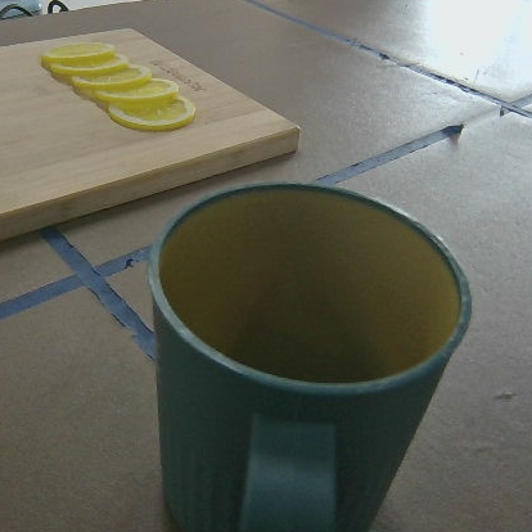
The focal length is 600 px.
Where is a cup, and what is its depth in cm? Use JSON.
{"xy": [311, 311], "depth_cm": 20.5}
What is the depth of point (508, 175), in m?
0.403
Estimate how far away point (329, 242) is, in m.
0.190
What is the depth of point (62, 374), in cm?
24.3
